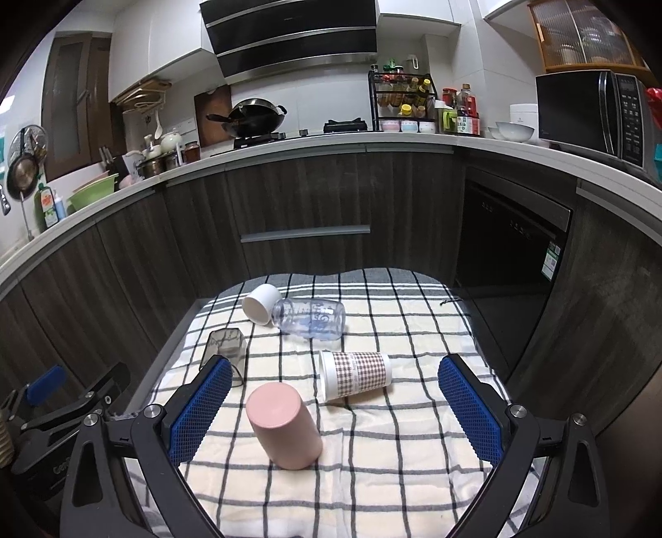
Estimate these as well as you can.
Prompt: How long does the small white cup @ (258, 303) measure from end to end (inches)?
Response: 3 in.

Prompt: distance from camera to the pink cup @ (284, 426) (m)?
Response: 0.21 m.

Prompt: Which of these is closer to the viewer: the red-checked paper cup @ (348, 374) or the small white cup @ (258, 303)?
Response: The red-checked paper cup.

